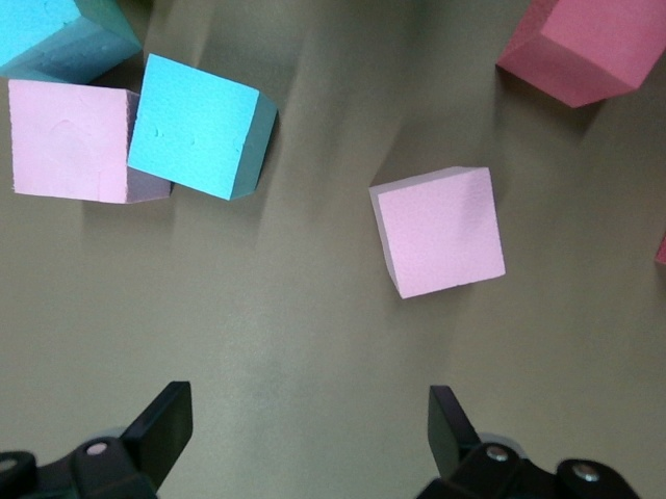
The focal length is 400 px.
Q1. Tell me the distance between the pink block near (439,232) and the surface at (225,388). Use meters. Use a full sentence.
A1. The surface at (225,388) lies at a distance from the pink block near (439,232) of about 0.205 m.

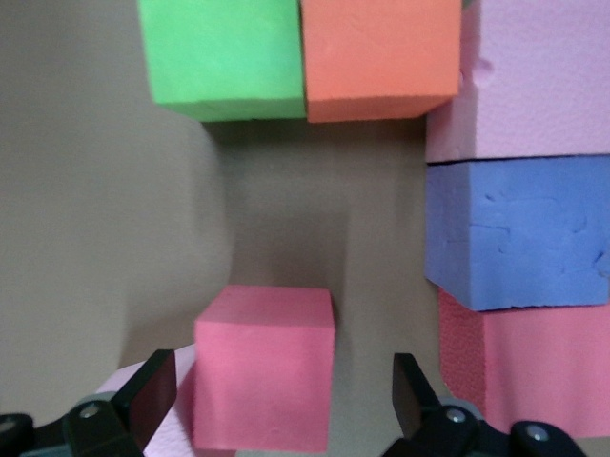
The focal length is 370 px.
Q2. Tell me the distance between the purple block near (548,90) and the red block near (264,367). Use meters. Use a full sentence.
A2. The red block near (264,367) lies at a distance from the purple block near (548,90) of about 0.156 m.

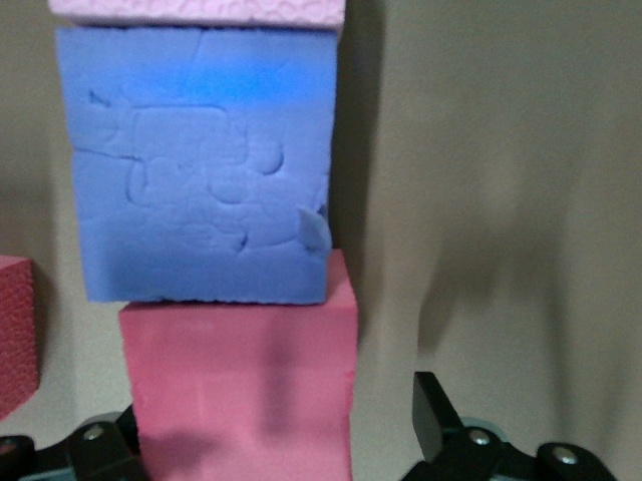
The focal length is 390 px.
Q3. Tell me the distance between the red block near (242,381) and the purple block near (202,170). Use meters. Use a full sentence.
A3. The purple block near (202,170) lies at a distance from the red block near (242,381) of about 0.053 m.

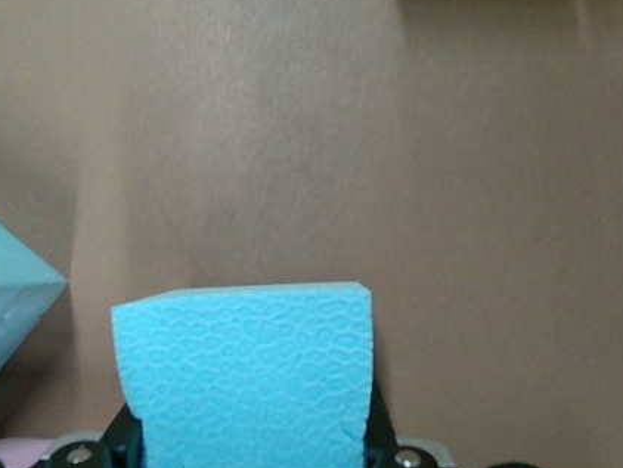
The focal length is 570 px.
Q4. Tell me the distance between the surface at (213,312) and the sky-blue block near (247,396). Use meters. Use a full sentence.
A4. The sky-blue block near (247,396) lies at a distance from the surface at (213,312) of about 0.020 m.

